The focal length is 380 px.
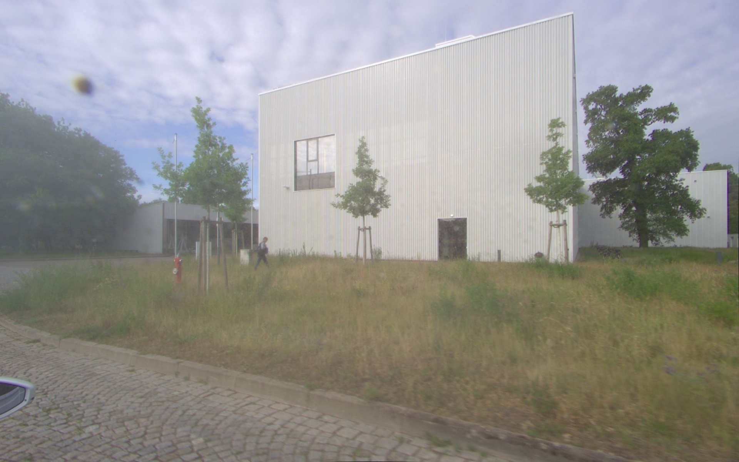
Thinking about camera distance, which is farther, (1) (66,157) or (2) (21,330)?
(1) (66,157)

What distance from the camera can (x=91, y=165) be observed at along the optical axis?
38.3 m

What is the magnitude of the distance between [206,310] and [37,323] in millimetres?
3051

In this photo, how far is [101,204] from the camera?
37.2 meters

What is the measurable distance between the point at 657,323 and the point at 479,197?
19.7 metres

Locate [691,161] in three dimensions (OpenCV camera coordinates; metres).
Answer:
(42.92, -9.82, 50.40)

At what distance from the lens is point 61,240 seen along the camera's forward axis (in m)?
44.9

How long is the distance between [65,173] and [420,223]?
106 ft

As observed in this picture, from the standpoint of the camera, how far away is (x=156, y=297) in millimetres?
8255

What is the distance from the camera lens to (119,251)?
39114 mm

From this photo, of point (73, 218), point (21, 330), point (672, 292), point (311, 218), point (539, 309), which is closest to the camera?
point (539, 309)

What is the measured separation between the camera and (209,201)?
10.7m

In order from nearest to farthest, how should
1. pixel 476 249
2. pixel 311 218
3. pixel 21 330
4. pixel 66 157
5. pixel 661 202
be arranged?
pixel 21 330 < pixel 476 249 < pixel 311 218 < pixel 66 157 < pixel 661 202

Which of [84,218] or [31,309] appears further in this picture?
[84,218]

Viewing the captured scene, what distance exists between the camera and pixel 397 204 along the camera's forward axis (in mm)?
27693

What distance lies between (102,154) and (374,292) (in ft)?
165

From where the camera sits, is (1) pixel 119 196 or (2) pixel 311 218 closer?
(2) pixel 311 218

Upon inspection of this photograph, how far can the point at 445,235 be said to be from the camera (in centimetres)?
2787

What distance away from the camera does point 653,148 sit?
51.5 meters

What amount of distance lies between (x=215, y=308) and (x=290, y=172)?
27111mm

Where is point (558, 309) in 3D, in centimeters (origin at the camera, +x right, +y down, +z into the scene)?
(338, 124, 678)

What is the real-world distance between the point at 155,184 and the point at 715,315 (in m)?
12.3

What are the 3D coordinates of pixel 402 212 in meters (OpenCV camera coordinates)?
(2.34, -1.76, 27.48)
